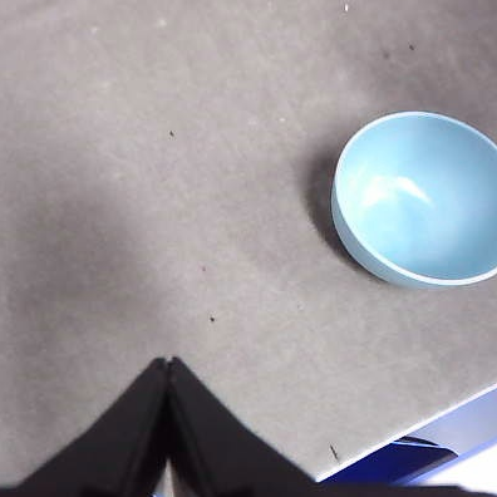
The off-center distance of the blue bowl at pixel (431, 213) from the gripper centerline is 0.187 m to the right.
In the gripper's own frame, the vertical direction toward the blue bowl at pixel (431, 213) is down.
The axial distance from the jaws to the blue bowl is 0.288 m.
